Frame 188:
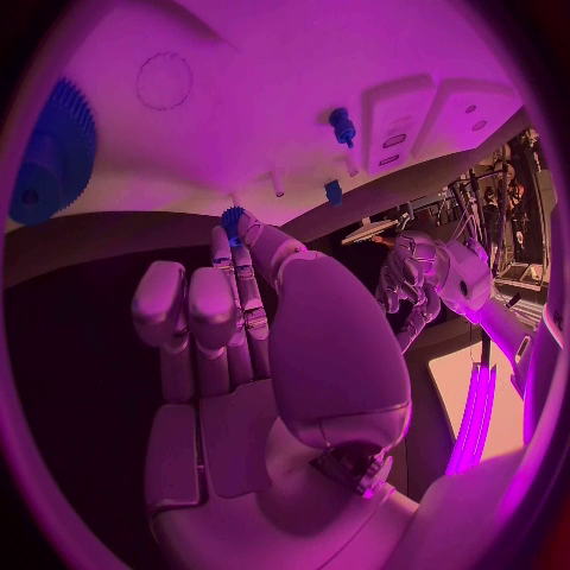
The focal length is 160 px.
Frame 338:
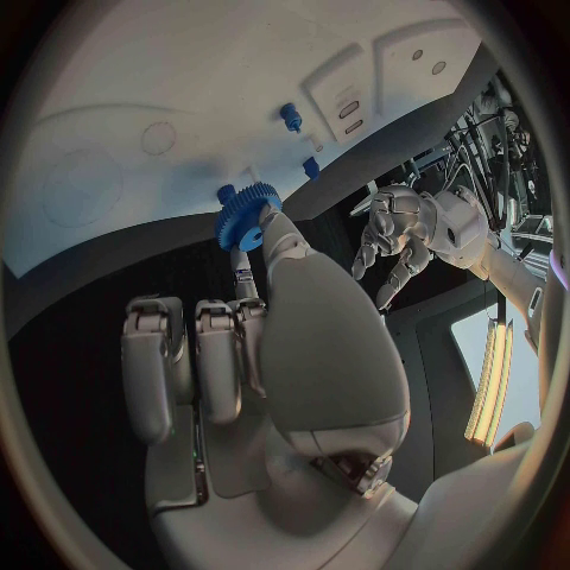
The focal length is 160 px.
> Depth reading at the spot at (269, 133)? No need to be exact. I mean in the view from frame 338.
It's 12 centimeters away.
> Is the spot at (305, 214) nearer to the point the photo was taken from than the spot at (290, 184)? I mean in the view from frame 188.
No
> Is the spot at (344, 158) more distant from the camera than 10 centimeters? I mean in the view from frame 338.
Yes
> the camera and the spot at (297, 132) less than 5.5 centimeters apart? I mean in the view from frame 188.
No
